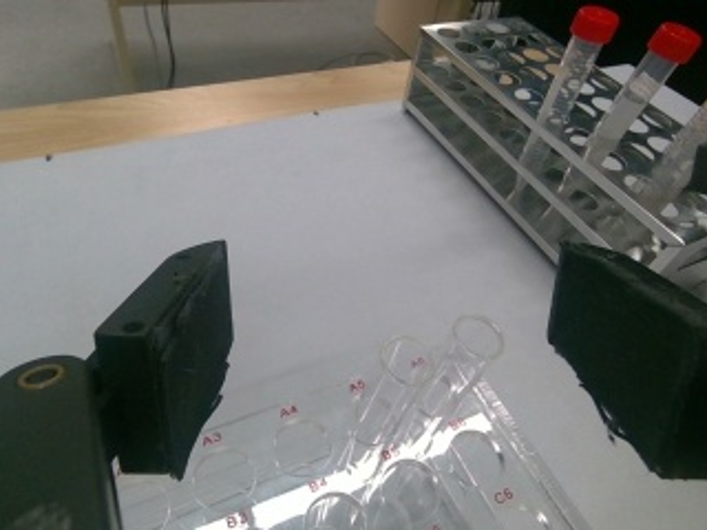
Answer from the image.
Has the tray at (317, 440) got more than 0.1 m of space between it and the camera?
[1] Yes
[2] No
[1]
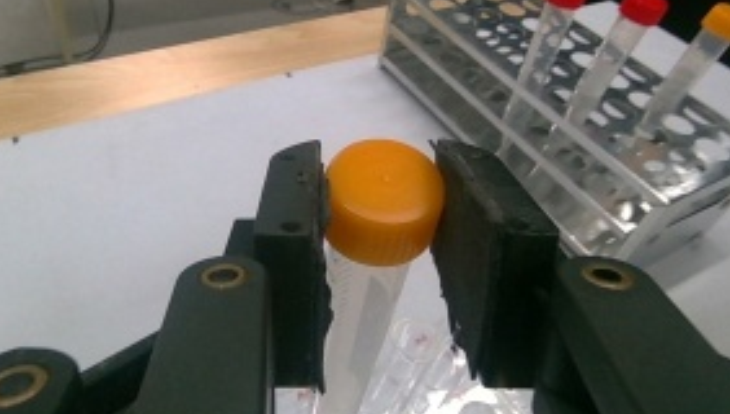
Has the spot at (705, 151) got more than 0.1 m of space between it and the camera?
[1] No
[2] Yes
[2]
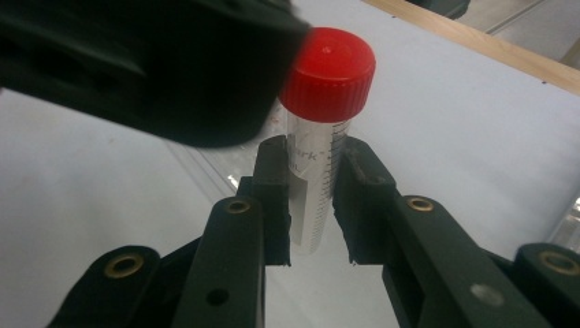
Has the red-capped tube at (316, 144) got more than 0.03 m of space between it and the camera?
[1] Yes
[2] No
[1]
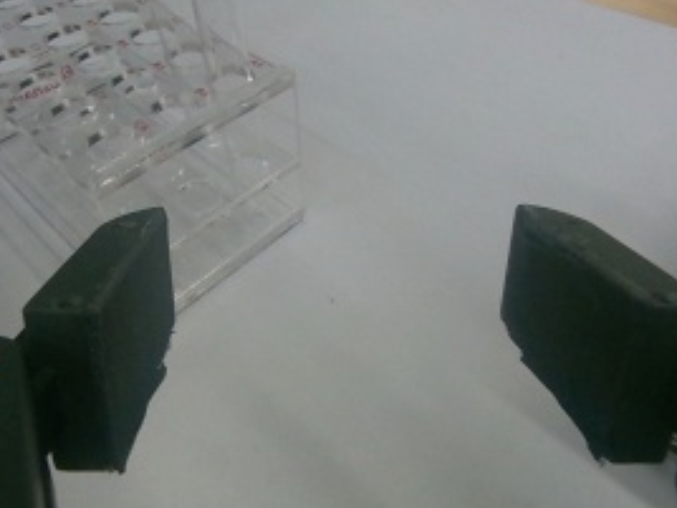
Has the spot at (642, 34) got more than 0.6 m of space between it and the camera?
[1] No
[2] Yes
[1]
